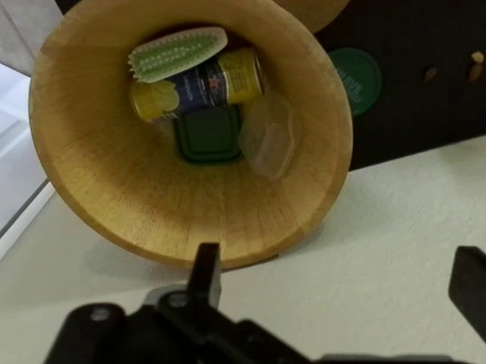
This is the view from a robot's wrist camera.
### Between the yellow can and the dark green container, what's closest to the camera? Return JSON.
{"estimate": "yellow can"}

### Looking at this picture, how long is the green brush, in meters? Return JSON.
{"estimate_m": 0.11}

